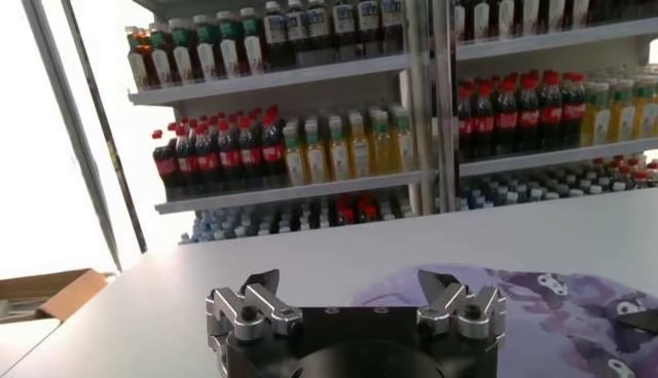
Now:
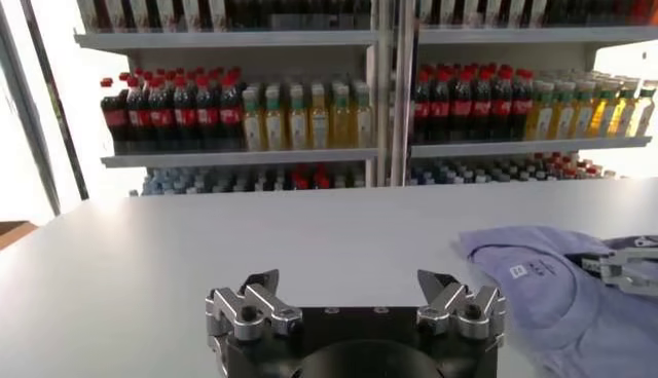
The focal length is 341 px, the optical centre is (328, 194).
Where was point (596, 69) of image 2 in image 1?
[652, 61]
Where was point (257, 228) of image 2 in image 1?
[317, 267]
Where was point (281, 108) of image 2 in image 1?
[321, 140]
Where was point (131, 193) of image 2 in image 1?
[182, 237]
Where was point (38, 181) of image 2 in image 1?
[98, 230]
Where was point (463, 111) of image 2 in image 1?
[509, 123]
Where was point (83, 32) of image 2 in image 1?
[136, 91]
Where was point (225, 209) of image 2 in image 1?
[281, 249]
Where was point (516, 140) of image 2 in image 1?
[572, 147]
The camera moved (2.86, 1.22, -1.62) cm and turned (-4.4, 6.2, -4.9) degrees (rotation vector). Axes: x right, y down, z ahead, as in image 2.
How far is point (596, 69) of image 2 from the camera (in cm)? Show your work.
Same point in image 1: (652, 61)
Lens distortion: small
With the camera's turn undone = (652, 61) rotated by (4.4, -6.2, 4.9) degrees = (606, 69)
Parallax in x = 606 - 596 = 10 px
Pixels from centre = 606 - 328 = 278 px
Depth = (focal length * move right - pixels from centre * move ahead) / parallax = (341 * 2.86 - 278 * (-1.62)) / 10 = (975.26 - (-450.36)) / 10 = 1425.62 / 10 = 142.6 cm
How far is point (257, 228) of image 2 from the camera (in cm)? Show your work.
Same point in image 1: (317, 267)
Lens distortion: small
With the camera's turn undone = (317, 267) rotated by (4.4, -6.2, 4.9) degrees = (275, 238)
Parallax in x = 275 - 257 = 18 px
Pixels from centre = 275 - 328 = -53 px
Depth = (focal length * move right - pixels from centre * move ahead) / parallax = (341 * 2.86 - (-53) * (-1.62)) / 18 = (975.26 - 85.86) / 18 = 889.4 / 18 = 49.4 cm
